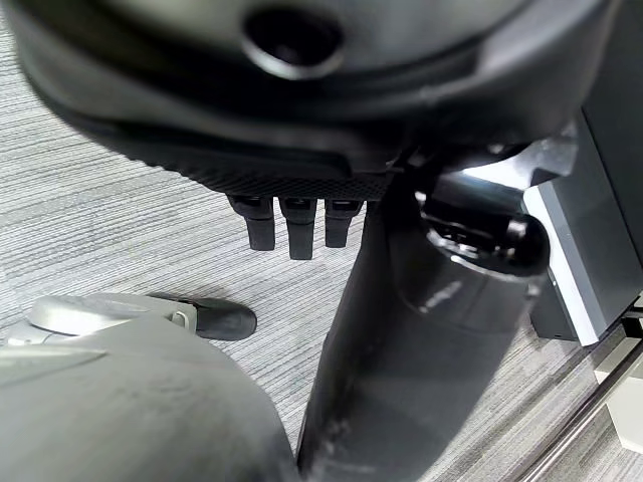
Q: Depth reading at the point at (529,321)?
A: 0.794 m
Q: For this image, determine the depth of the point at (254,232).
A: 0.146 m
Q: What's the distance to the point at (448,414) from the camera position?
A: 0.068 m
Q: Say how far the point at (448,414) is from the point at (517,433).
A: 0.883 m
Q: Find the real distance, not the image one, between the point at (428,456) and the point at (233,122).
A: 0.086 m
